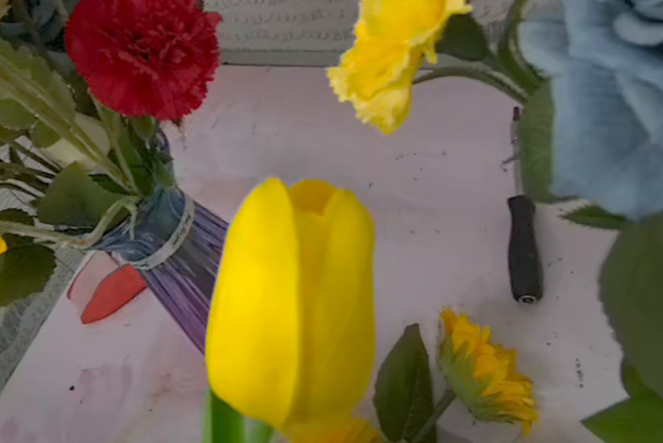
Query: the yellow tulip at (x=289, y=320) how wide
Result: about 1.2 inches
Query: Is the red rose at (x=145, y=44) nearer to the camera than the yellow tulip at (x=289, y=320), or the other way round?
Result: the yellow tulip
